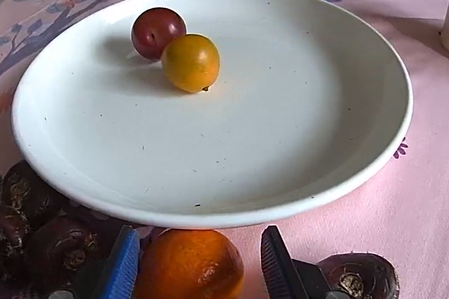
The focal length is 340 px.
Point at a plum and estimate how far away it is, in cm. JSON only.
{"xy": [158, 32], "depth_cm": 23.3}
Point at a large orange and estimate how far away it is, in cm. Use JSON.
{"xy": [191, 278], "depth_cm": 11.3}
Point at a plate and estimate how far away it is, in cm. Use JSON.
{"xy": [310, 160], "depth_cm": 17.9}
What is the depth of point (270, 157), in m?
0.183
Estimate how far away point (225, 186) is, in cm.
17.3
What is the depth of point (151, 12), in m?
0.235
